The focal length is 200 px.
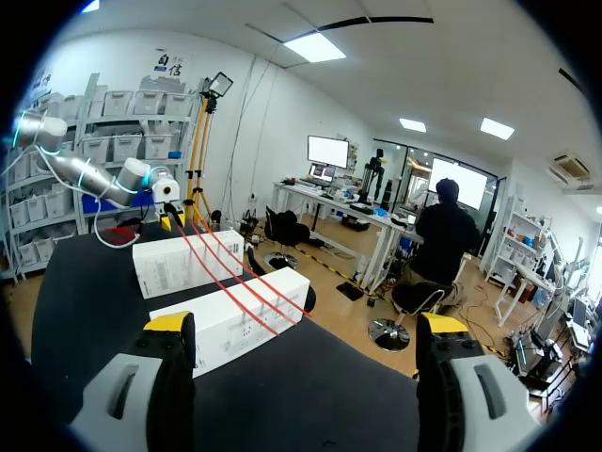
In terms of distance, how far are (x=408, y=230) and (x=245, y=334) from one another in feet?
5.301

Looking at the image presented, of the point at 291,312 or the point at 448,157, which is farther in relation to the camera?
the point at 448,157

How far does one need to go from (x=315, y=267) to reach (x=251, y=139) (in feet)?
6.581

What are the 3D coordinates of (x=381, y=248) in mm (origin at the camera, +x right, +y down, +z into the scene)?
(702, 163, 1756)

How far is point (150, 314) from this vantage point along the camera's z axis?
0.621 feet

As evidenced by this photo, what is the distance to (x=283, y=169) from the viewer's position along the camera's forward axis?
3316 millimetres

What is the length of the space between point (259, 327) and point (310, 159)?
2625mm

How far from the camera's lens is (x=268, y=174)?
3.106m

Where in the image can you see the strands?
[242,282]

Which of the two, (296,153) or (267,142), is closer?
(267,142)

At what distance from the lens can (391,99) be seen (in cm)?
270.7

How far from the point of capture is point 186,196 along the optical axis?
1.729 meters

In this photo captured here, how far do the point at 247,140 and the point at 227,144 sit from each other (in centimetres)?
34.6

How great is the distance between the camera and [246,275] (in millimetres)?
518

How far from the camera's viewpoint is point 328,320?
143.8 centimetres

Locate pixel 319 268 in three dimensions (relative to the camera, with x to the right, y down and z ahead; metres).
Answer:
(0.146, 0.425, 2.180)

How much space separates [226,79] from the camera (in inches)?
53.07

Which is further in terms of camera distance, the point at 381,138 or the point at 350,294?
the point at 381,138
